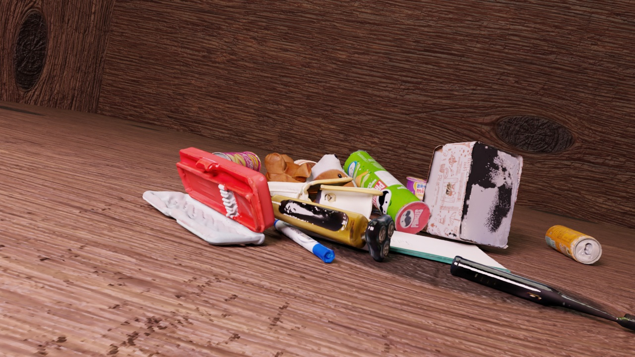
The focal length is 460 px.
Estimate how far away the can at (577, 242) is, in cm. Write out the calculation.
Opposite edges: (545, 234), (601, 255)
Actual size across the line of sight ≈ 13.0 cm
Apparent size = √((601 − 545)² + (255 − 234)²) = 60 px
Distance from the camera = focal length × actual size ÷ apparent size = 460 × 13.0 ÷ 60 = 99.7 cm
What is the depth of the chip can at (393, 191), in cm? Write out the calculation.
Opposite edges: (346, 160), (423, 227)
Actual size across the line of sight ≈ 20.3 cm
Apparent size = √((423 − 346)² + (227 − 160)²) = 102 px
Distance from the camera = focal length × actual size ÷ apparent size = 460 × 20.3 ÷ 102 = 91.5 cm
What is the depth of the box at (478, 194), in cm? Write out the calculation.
Opposite edges: (480, 142), (460, 240)
Actual size across the line of sight ≈ 19.2 cm
Apparent size = √((480 − 460)² + (240 − 142)²) = 100 px
Distance from the camera = focal length × actual size ÷ apparent size = 460 × 19.2 ÷ 100 = 88.3 cm
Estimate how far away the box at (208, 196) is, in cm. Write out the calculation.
Opposite edges: (176, 163), (274, 222)
Actual size across the line of sight ≈ 14.6 cm
Apparent size = √((274 − 176)² + (222 − 163)²) = 114 px
Distance from the camera = focal length × actual size ÷ apparent size = 460 × 14.6 ÷ 114 = 58.9 cm
